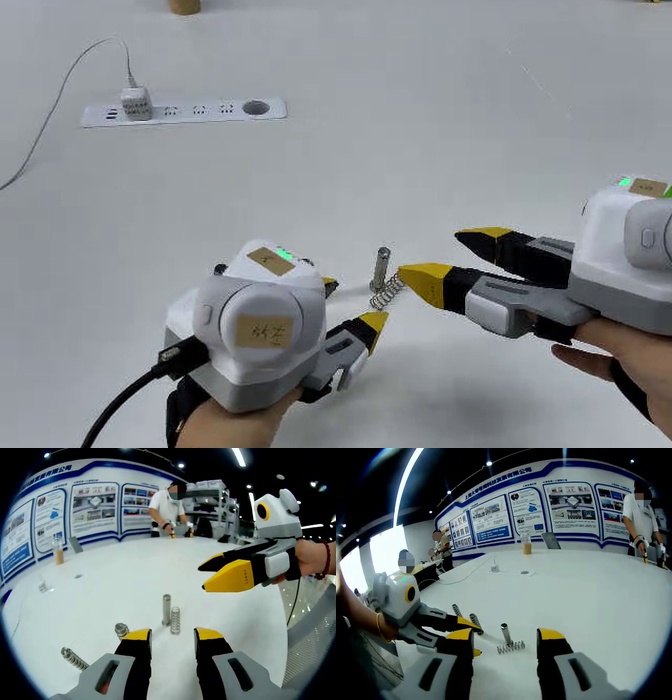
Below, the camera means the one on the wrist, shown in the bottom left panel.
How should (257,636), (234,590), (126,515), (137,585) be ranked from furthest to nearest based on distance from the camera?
(126,515) → (137,585) → (257,636) → (234,590)

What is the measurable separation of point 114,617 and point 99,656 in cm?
8.5

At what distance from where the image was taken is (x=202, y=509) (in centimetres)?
193.7

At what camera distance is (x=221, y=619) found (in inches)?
7.27

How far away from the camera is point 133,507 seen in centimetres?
190.8

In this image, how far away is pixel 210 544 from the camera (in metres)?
0.974

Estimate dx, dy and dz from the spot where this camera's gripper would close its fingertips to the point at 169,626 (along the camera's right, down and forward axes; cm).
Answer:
(-0.6, 2.5, 5.7)

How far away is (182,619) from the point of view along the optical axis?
0.187 meters

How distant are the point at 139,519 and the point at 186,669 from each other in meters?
2.556

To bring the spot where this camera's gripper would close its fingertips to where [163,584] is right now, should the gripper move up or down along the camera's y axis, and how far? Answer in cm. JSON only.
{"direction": "up", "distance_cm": 3.8}

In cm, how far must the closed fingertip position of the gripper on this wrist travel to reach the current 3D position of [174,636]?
5.2

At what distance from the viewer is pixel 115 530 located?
6.104 ft

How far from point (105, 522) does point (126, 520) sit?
0.458 meters

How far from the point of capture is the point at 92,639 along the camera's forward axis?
12.6cm

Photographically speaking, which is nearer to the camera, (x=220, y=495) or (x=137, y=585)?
(x=137, y=585)

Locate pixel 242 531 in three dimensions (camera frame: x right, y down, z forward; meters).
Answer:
(3.112, -1.944, 3.794)

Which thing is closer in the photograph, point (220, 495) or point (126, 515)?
point (220, 495)

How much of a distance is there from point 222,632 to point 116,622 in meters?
0.186

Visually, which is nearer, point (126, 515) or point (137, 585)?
point (137, 585)

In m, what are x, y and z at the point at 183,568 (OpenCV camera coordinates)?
(0.048, -0.028, 0.401)

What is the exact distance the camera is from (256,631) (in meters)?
0.144

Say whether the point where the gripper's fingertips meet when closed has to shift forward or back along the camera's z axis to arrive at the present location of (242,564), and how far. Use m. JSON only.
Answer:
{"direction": "back", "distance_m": 0.036}

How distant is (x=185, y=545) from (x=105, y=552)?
0.593 meters

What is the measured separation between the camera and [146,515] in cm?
221.7

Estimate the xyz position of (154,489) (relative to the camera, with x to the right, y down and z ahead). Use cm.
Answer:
(-38.3, -206.8, 203.6)

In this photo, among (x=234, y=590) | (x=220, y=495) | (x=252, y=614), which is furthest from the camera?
(x=220, y=495)

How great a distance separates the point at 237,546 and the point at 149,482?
91.27 inches
